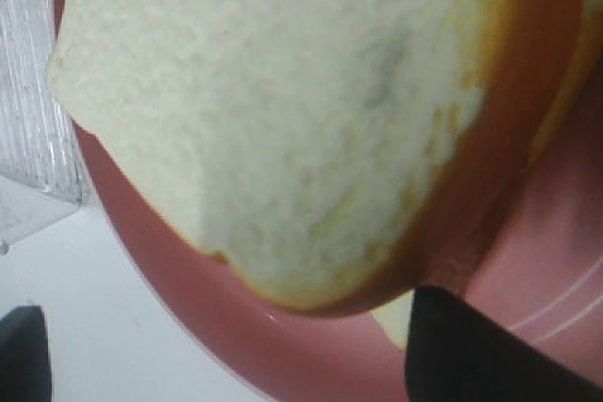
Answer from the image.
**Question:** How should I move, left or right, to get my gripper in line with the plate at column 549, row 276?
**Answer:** My answer: right.

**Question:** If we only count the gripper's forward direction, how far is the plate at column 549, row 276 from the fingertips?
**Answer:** Roughly 2.8 cm ahead of the tips.

